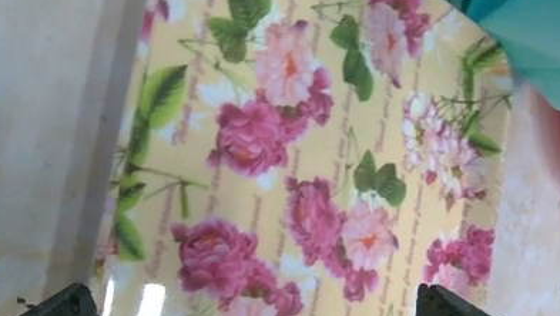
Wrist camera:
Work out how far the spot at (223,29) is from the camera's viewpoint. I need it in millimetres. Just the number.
229
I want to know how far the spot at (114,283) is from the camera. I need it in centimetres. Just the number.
19.4
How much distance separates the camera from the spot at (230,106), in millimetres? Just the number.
228
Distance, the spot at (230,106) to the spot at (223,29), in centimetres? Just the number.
2.8
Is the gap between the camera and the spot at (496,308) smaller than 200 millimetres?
No
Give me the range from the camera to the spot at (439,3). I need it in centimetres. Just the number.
29.5
